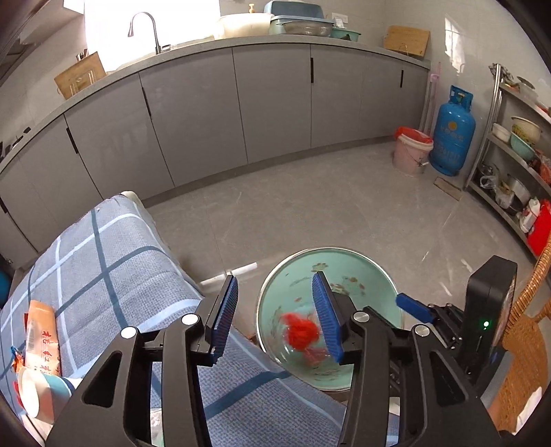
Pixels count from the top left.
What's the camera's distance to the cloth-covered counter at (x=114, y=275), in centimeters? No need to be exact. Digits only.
21
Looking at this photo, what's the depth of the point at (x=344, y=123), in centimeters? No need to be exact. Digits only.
120
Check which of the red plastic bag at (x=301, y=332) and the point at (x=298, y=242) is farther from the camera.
point at (x=298, y=242)
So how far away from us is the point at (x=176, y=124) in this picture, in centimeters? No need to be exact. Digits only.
84
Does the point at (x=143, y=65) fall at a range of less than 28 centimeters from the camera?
No
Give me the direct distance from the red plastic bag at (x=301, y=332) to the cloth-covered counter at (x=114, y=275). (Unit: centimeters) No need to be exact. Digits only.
31
